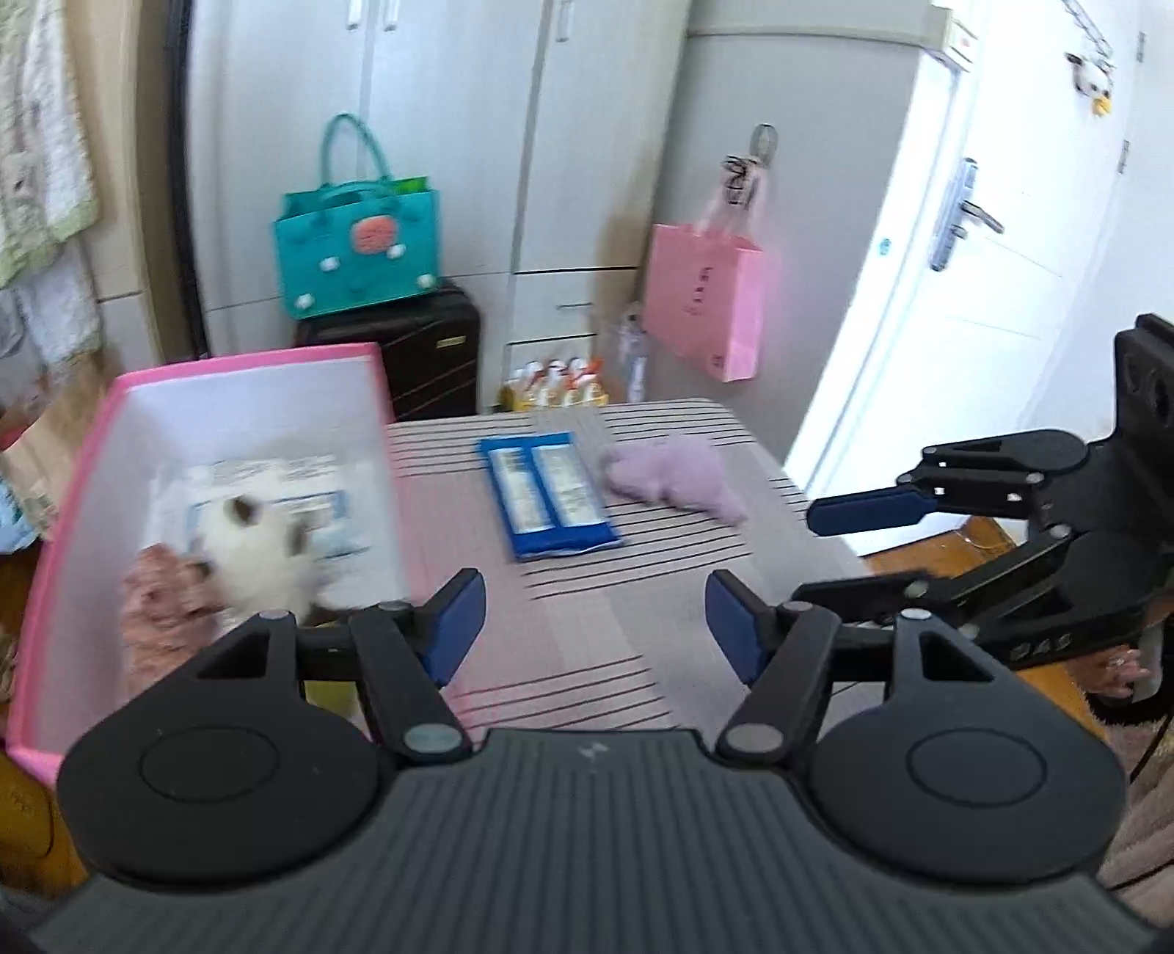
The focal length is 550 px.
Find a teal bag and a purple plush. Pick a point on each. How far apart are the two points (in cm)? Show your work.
Teal bag: at (356, 243), depth ≈ 81.4 cm
Purple plush: at (679, 468), depth ≈ 44.4 cm
Difference across the image ≈ 59.1 cm
Depth difference = 81.4 - 44.4 = 37.0 cm
Distance = sqrt(difference across the image^2 + depth difference^2) = sqrt(59.1^2 + 37.0^2) = 69.7 cm
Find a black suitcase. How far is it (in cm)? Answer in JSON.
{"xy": [430, 336], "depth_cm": 96.3}
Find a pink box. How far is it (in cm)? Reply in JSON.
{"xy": [303, 402], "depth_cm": 36.2}
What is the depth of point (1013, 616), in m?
0.121
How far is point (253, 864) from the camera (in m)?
0.034
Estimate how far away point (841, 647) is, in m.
0.088
